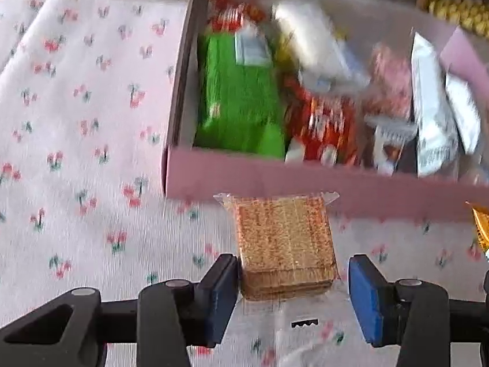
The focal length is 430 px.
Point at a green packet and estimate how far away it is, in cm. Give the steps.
Location: (240, 102)
Edge pixels: (201, 92), (278, 95)
Size in the image = sqrt((278 - 201)^2 + (95 - 92)^2) = 77 px
Physical size: about 4.3 cm
Depth = focal length * physical size / size in the image = 430 * 4.3 / 77 = 24.0 cm
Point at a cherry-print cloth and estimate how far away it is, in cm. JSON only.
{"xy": [0, 130], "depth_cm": 22.5}
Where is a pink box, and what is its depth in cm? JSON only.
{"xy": [192, 172], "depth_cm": 21.1}
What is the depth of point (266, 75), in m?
0.24
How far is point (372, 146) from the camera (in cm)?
27.5
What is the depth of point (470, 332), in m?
0.09
